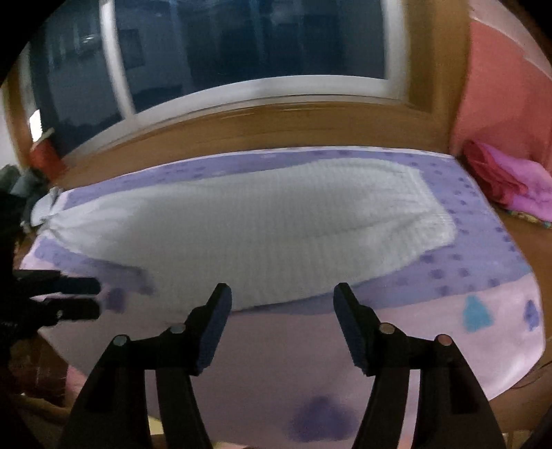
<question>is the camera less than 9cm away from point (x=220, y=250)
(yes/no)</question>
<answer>No</answer>
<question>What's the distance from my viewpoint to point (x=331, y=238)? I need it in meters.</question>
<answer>I'd say 0.191m.</answer>
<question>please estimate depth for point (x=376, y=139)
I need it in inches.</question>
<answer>Looks like 14.4in.</answer>
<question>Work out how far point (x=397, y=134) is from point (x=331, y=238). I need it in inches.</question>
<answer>~13.0in</answer>
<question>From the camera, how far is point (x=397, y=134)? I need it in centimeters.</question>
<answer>It's roughly 35.4cm from the lens.</answer>
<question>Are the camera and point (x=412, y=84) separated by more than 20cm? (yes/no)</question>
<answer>Yes</answer>
